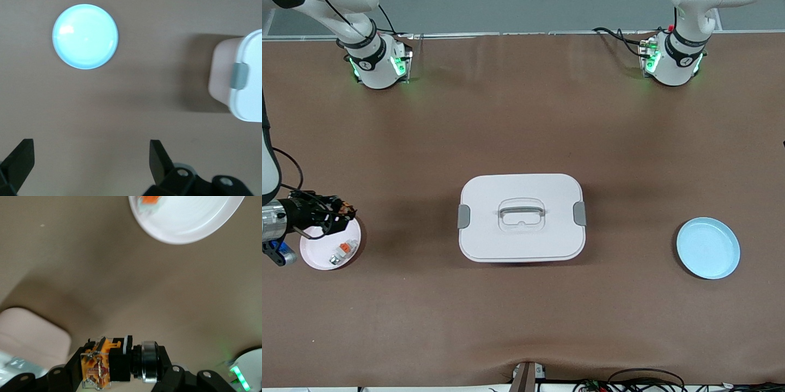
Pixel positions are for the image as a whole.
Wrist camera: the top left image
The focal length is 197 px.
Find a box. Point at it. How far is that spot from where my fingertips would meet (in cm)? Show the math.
Where the fingertips would meet: pixel (91, 150), depth: about 16.4 cm
Box: pixel (243, 77), depth: about 48.0 cm
Ahead = object depth - fingertip depth = 48.0 - 16.4 = 31.6 cm
Right of the fingertips: about 35.4 cm
Down from the fingertips: about -5.9 cm
Straight-line distance = sqrt(ahead^2 + right^2 + down^2) = sqrt(31.6^2 + 35.4^2 + (-5.9)^2) = 47.8 cm
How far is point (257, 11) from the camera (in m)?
0.616
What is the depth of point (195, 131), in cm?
66.8
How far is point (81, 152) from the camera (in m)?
0.645
